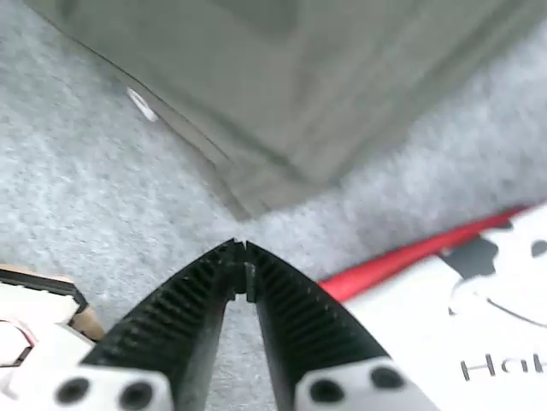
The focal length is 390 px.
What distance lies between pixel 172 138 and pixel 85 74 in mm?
46

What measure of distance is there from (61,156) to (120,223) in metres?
0.045

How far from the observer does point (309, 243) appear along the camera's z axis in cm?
21.0

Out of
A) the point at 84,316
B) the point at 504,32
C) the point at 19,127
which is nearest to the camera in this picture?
the point at 504,32

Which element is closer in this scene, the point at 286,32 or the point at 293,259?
the point at 286,32

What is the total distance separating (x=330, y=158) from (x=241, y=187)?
46 millimetres

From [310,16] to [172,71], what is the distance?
6.3 cm

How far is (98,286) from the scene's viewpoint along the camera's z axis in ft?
0.778

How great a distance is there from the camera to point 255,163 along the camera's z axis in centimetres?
18.8

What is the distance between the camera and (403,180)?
0.619 ft

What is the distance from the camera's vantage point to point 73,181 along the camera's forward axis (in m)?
0.202

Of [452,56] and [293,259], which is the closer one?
[452,56]

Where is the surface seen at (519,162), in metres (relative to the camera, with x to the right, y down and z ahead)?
(0.116, -0.018, 0.180)

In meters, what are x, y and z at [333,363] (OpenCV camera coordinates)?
(0.014, 0.035, 0.085)

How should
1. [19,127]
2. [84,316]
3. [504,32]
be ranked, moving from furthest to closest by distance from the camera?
1. [84,316]
2. [19,127]
3. [504,32]

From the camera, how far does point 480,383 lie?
0.605ft

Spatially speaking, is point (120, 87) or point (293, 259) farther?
point (293, 259)

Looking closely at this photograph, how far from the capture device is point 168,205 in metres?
0.205

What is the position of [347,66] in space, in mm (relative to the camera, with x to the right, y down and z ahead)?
(33, -57, 165)

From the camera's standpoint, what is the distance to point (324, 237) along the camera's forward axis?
20.7 centimetres

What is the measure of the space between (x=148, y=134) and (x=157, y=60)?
0.035 m

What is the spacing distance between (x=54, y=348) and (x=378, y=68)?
233 mm

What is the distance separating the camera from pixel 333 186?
0.631ft
